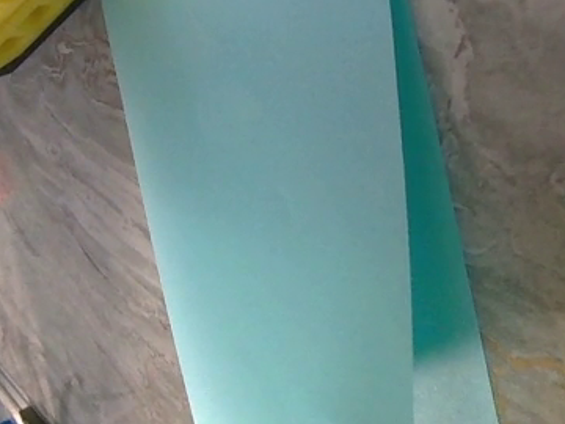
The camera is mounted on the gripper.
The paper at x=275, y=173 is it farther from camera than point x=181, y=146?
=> no
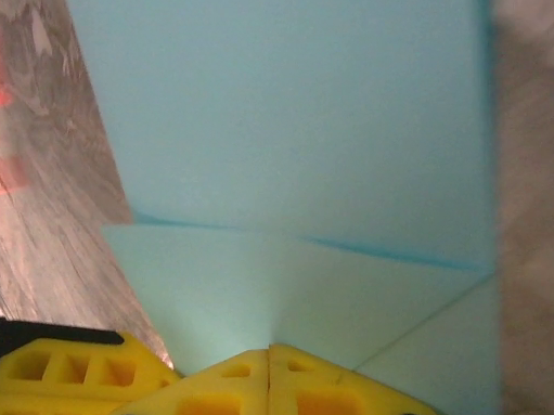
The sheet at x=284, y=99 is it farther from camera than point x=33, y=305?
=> no
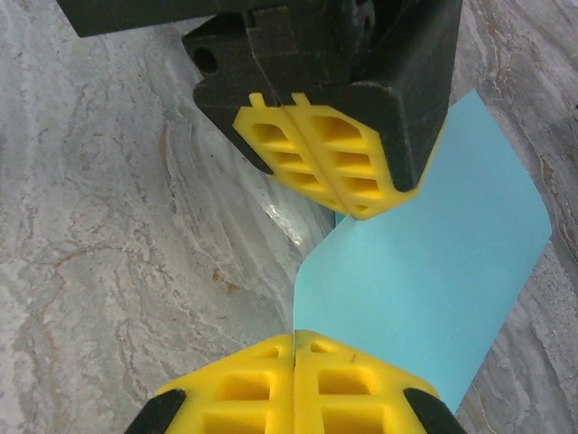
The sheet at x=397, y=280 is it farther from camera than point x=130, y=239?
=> yes
